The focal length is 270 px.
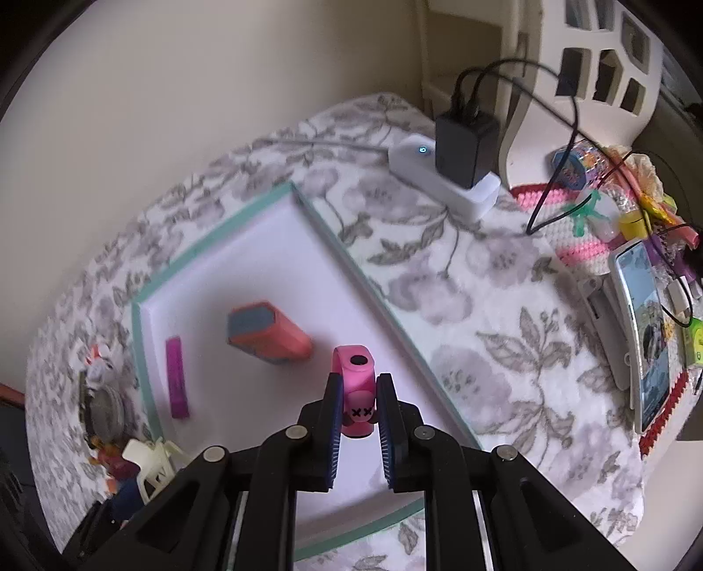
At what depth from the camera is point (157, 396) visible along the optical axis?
200 millimetres

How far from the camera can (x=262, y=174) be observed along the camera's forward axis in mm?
302

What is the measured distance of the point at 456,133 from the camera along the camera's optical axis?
0.530 feet

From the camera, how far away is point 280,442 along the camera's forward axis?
0.070m

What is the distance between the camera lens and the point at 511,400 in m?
0.167

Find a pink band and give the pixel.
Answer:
[355,369]

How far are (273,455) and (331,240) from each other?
0.196 meters

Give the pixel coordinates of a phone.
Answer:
[646, 325]

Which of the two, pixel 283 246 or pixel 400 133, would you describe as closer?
pixel 283 246

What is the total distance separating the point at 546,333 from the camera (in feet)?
0.586

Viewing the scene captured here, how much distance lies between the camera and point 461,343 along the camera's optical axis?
190 mm

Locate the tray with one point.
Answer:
[352, 268]

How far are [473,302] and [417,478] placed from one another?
0.164 meters

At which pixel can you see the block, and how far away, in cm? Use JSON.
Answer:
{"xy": [268, 334], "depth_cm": 14.3}

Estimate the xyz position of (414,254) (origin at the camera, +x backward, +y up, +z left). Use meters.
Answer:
(-0.223, 0.046, -0.049)

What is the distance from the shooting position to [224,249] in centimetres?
26.0

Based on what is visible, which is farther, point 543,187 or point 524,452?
point 543,187

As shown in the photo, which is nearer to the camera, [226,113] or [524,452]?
[524,452]

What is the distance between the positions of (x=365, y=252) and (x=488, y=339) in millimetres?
125

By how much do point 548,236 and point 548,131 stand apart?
0.405 feet

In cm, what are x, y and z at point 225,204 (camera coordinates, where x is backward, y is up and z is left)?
(-29.3, 13.2, 16.5)
